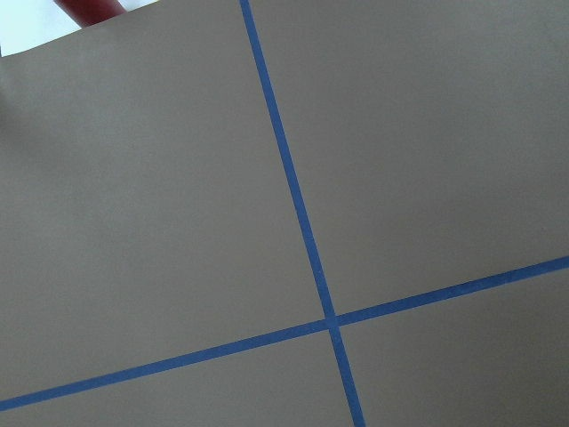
Looking at the surface at (98, 236) and the surface at (511, 316), the camera sits closer to the surface at (511, 316).
In this image, the depth of the surface at (457, 181) is roughly 39.2 centimetres.
The surface at (511, 316) and the surface at (457, 181) sit about 13.0 centimetres from each other.
